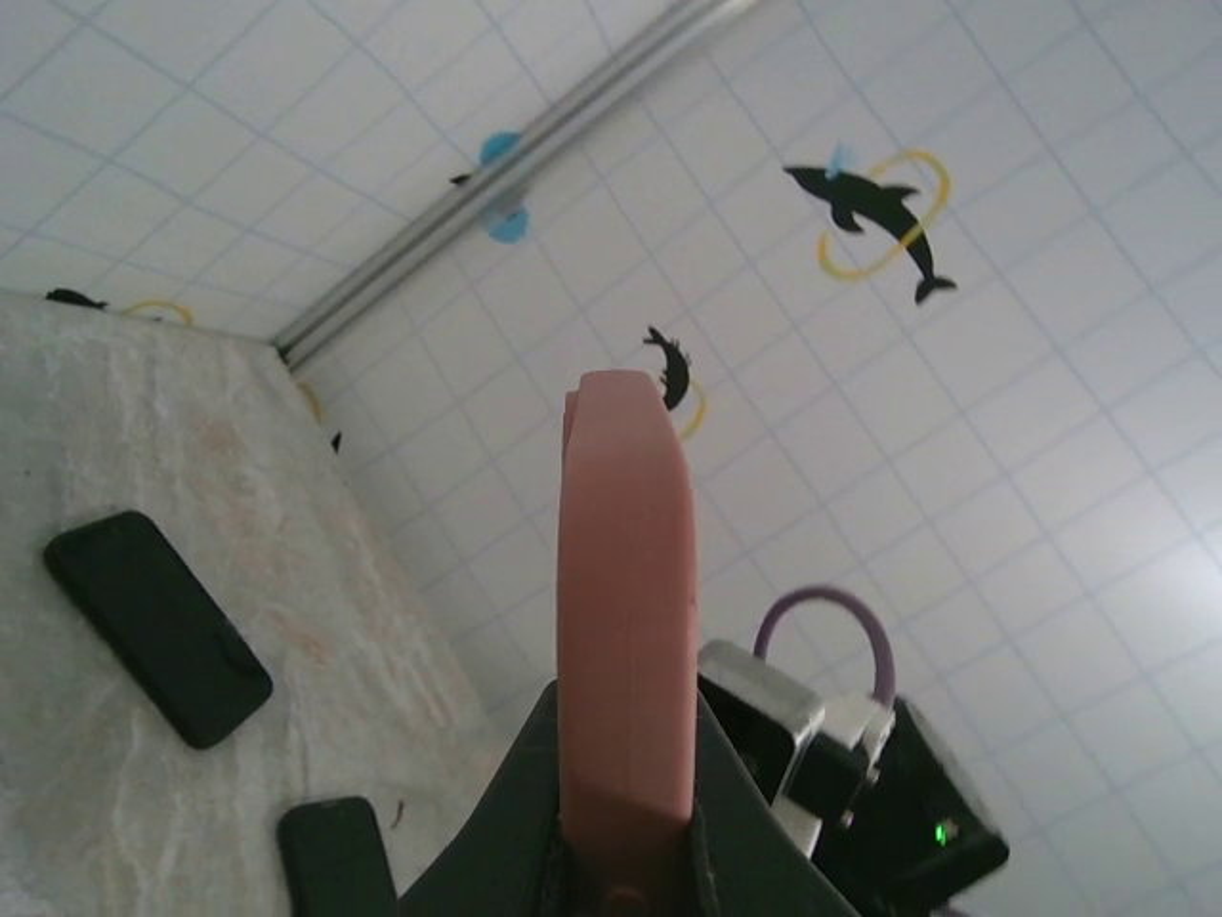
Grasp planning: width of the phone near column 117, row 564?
Looks like 6.8 centimetres.
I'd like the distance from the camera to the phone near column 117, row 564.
Around 44.0 centimetres.
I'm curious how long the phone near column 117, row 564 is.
Roughly 14.9 centimetres.
